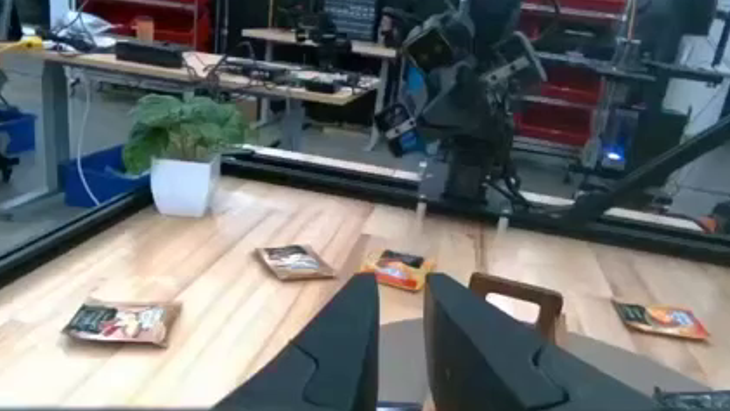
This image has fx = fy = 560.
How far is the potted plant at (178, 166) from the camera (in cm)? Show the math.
Actual size ≈ 13.4 cm
Endpoints: (168, 214), (194, 98)
Size in pixels = √((194 - 168)² + (214 - 98)²) = 119 px
Depth = focal length × actual size / size in pixels = 560 × 13.4 / 119 = 63.1 cm
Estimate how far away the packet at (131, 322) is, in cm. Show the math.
Actual size ≈ 7.4 cm
Endpoints: (72, 319), (173, 325)
Size in pixels = √((173 - 72)² + (325 - 319)²) = 101 px
Depth = focal length × actual size / size in pixels = 560 × 7.4 / 101 = 41.0 cm
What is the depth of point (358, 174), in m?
0.82
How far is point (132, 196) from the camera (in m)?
0.63
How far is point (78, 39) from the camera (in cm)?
237.6
